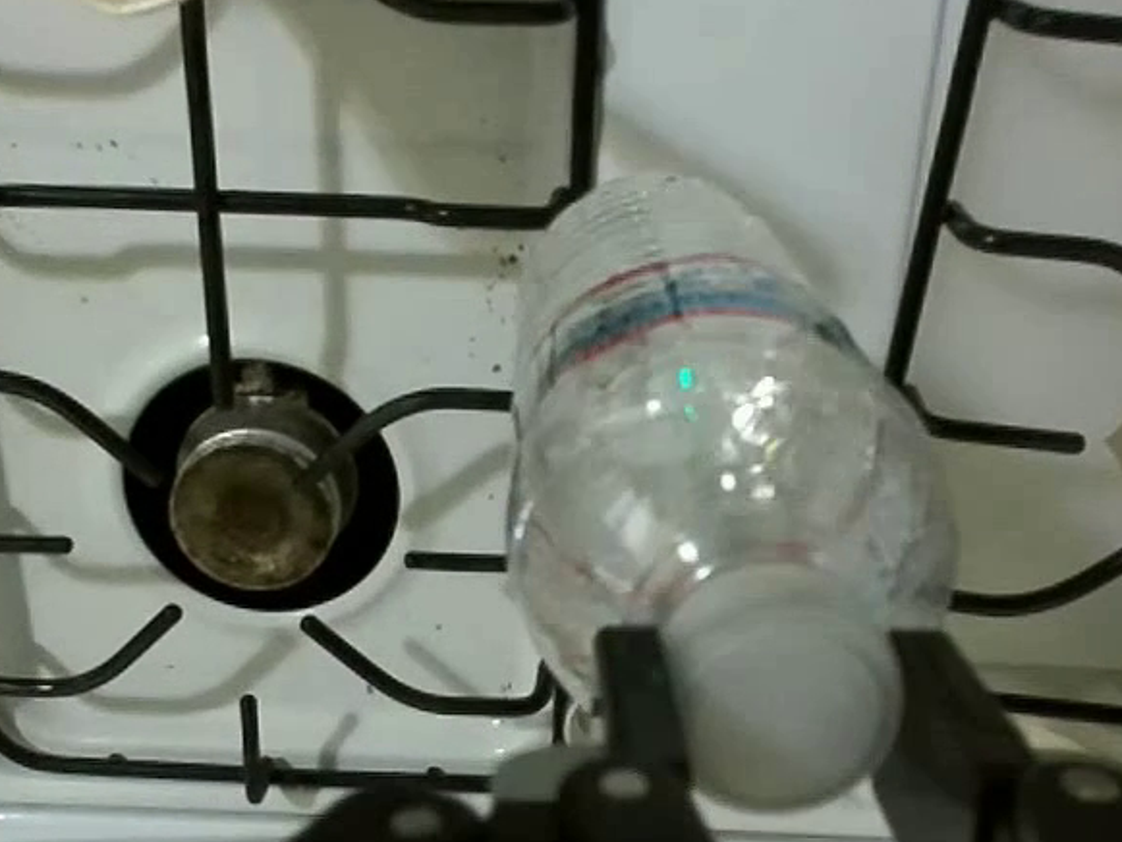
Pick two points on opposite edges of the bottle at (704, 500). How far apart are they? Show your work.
Physical size: about 5.9 cm
Edges: (535, 640), (871, 364)
Size in pixels = sqrt((871 - 535)^2 + (640 - 364)^2) = 435 px
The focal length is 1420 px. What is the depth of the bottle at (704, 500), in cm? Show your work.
Depth = focal length * physical size / size in pixels = 1420 * 5.9 / 435 = 19.3 cm
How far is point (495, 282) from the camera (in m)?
0.475
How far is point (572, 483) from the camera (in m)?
0.189
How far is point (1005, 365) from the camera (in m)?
0.451
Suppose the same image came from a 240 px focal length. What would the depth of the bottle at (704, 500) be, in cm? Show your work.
Depth = focal length * physical size / size in pixels = 240 * 5.9 / 435 = 3.3 cm
